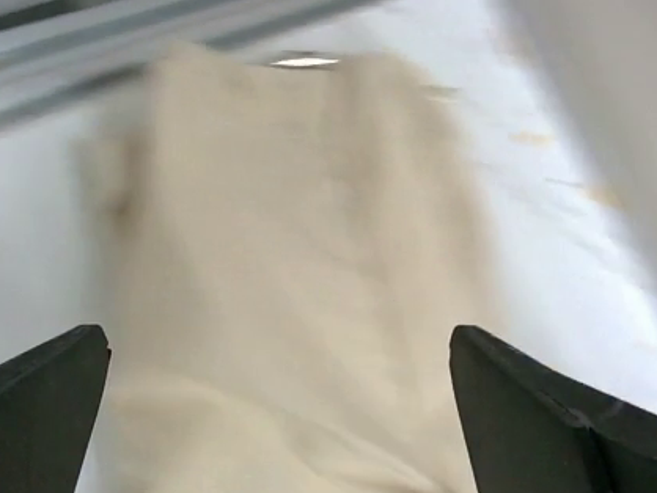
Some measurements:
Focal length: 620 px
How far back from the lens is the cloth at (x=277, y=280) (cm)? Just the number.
30.8
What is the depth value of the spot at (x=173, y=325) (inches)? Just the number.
11.0
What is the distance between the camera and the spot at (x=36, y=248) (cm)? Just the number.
26.0
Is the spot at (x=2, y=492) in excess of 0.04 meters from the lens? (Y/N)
Y.
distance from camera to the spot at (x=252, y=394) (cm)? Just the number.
28.8
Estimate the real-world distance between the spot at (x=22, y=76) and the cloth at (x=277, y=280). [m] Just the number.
0.168
